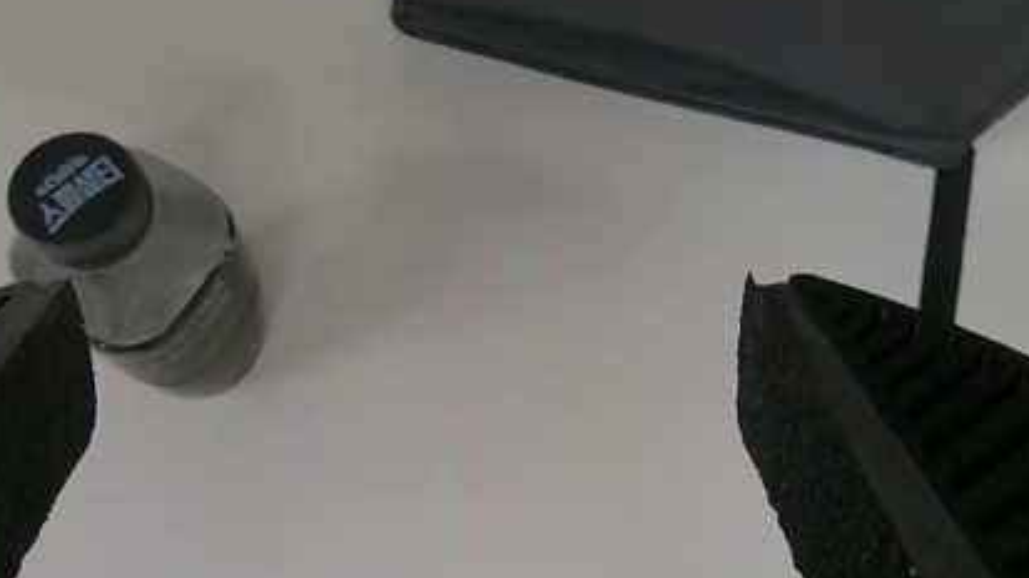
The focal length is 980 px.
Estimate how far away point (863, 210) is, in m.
0.481
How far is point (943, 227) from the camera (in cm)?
47.9
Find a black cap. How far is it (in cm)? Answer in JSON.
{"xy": [80, 193], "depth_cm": 29.0}
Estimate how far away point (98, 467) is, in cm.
42.1
